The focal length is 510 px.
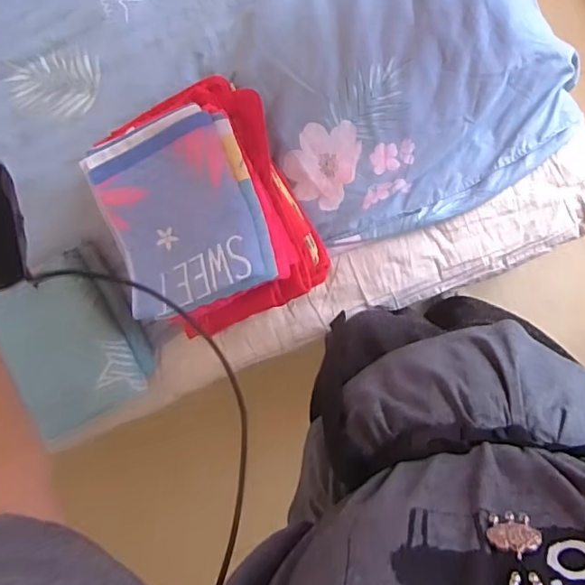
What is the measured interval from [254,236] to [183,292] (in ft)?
0.399

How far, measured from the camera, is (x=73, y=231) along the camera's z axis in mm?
958

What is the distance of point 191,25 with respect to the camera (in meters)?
0.880

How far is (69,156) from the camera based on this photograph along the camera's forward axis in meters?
0.969

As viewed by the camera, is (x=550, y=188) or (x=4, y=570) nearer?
(x=4, y=570)

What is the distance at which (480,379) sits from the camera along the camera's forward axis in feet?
1.436

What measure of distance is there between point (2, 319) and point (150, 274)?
32.0 centimetres

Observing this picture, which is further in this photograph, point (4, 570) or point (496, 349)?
point (496, 349)

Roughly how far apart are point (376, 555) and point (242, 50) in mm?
829

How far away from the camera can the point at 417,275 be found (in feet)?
2.888

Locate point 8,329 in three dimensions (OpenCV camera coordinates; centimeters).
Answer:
(-45.6, 3.8, 95.0)

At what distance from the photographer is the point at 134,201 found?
761 mm

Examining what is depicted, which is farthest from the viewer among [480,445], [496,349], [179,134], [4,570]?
[179,134]

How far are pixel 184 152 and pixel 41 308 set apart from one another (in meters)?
0.398

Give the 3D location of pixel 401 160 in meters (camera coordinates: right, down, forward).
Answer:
(0.194, -0.236, 0.845)

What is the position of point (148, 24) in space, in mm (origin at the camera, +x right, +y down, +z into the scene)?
(-266, -502, 898)

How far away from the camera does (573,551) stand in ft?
0.783

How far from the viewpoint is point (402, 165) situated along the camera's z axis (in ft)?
2.781

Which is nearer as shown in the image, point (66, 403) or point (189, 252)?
point (189, 252)

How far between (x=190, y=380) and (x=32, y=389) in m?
0.240

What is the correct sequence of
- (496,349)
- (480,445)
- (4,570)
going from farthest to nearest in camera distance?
1. (496,349)
2. (480,445)
3. (4,570)

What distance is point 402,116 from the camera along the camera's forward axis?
821 millimetres

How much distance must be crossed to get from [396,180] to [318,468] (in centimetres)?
52.9
